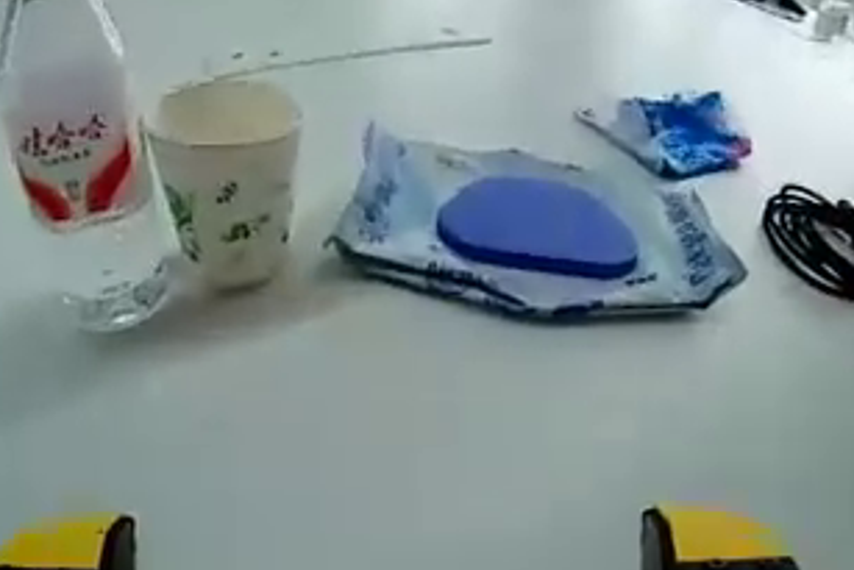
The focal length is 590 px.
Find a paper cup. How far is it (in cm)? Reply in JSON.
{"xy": [223, 179], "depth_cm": 22.8}
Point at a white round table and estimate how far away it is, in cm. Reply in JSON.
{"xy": [399, 437], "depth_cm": 21.7}
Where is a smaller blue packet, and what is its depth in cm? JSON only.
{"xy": [671, 129], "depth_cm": 42.4}
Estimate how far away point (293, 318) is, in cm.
26.1
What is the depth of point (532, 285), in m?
0.284
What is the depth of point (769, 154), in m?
0.445
